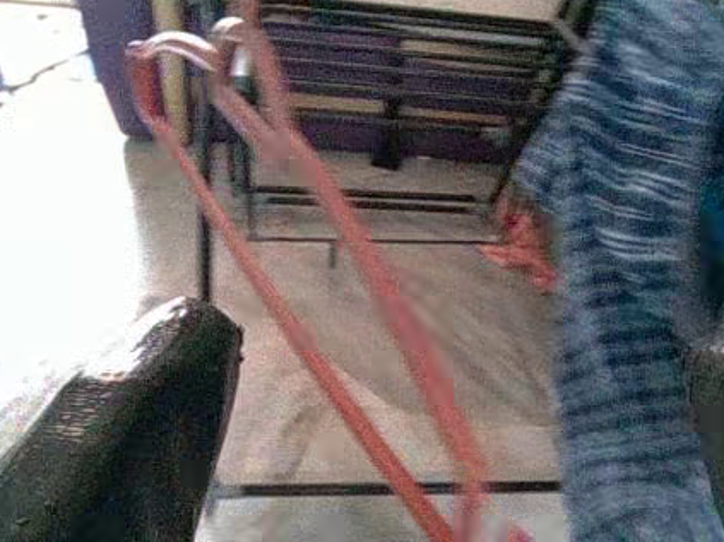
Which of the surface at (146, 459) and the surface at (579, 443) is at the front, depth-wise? the surface at (146, 459)
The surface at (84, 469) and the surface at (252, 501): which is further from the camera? the surface at (252, 501)
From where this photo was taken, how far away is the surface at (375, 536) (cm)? 89.1 cm
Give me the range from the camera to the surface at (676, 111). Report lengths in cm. 33.6 cm
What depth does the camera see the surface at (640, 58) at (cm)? 36.4 cm
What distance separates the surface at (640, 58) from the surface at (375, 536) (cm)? 70.9 cm
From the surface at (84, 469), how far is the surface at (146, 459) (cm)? 0.8 cm
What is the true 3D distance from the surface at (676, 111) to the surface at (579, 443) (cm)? 21.3 cm
